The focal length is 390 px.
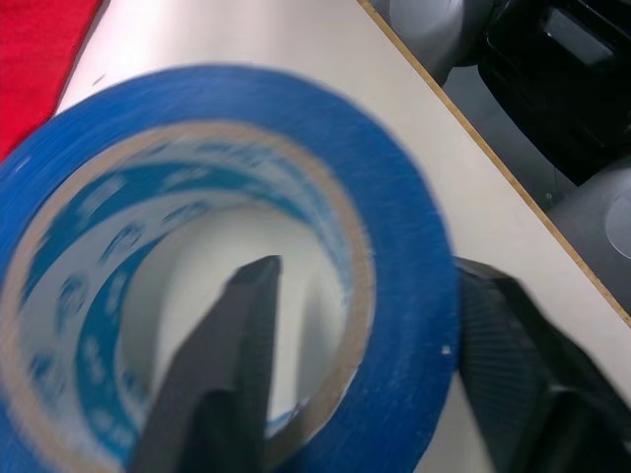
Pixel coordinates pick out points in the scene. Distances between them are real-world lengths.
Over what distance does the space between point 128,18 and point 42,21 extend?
0.134 ft

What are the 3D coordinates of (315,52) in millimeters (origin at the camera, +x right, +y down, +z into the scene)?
(0, -74, 156)

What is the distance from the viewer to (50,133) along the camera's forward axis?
9.8 centimetres

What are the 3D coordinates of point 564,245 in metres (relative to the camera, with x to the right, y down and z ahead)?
(0.081, 0.003, 0.124)

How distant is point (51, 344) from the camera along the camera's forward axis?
3.54 inches

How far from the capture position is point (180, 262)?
129 millimetres

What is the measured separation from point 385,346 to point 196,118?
0.225ft

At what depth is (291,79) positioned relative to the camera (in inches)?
3.89

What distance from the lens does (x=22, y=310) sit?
0.284ft

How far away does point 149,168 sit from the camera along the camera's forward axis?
0.326ft

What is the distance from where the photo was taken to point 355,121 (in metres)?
0.10

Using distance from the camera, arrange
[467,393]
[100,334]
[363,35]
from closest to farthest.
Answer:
[467,393], [100,334], [363,35]

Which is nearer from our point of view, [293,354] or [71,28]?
[293,354]

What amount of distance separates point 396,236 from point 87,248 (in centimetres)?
7.9

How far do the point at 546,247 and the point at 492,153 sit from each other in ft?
0.12

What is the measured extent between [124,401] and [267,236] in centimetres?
6.2

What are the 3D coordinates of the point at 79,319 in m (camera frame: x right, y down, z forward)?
(-0.062, 0.022, 0.101)

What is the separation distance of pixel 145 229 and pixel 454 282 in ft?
0.28

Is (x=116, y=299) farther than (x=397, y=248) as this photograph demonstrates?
Yes

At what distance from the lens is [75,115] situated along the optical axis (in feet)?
0.33

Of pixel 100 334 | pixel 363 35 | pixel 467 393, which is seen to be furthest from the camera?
pixel 363 35

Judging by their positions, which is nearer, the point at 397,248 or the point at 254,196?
the point at 397,248

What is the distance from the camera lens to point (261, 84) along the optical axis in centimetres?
9.7
